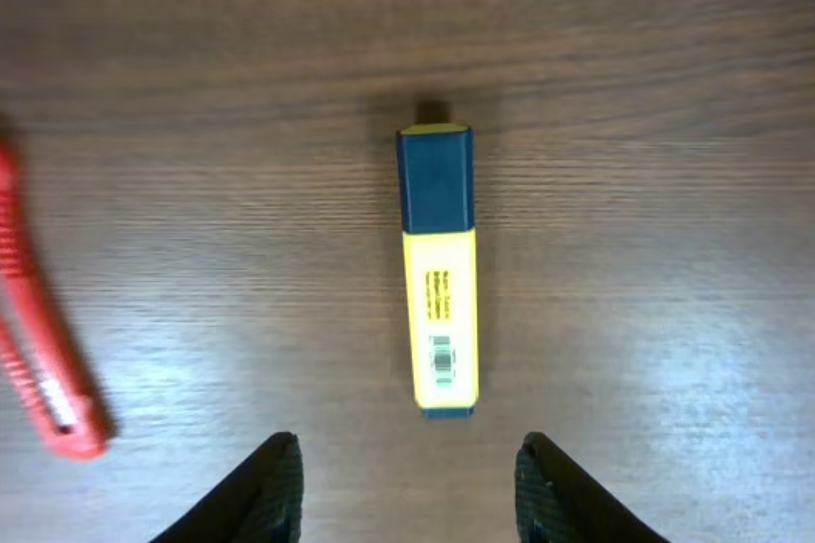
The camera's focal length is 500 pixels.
Side offset from my fingertips to the marker seen at (432, 144)? Give it in cm.
Answer:
right 0.6
Is the gripper going to be short of the marker seen at (432, 144) even after moving 5.7 cm in the direction it points? Answer yes or no.
Answer:
yes
